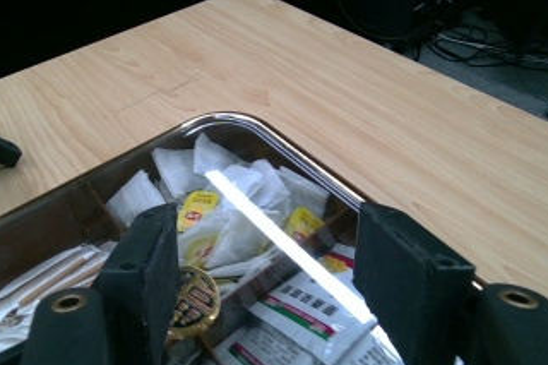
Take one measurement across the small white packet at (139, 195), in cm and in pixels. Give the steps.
Physical size: about 3.5 cm
Opposite edges: (114, 214), (154, 185)
Apparent size = sqrt((154 - 114)^2 + (214 - 185)^2) = 49 px
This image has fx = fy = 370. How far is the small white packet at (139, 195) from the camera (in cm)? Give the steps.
Distance = focal length * physical size / apparent size = 370 * 3.5 / 49 = 26.4 cm
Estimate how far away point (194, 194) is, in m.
0.255
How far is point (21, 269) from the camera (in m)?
0.250
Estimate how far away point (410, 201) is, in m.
0.302
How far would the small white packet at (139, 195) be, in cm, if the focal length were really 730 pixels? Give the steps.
Distance = focal length * physical size / apparent size = 730 * 3.5 / 49 = 52.1 cm
